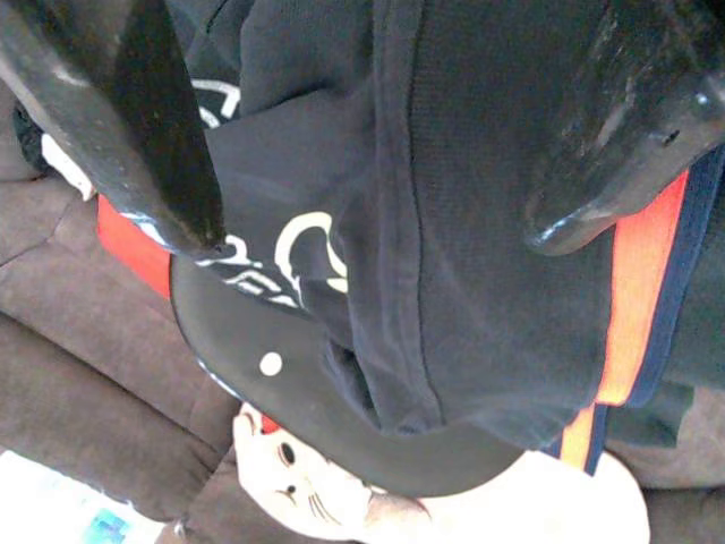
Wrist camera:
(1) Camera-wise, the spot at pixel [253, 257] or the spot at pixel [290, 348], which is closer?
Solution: the spot at pixel [253, 257]
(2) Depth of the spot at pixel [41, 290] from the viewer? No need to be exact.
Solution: 33 inches
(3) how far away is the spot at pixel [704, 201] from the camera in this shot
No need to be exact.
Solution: 4 inches
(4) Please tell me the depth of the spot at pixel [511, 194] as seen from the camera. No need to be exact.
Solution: 5 inches
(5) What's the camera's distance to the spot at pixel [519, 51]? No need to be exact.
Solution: 4 inches
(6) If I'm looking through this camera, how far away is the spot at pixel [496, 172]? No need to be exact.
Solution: 5 inches
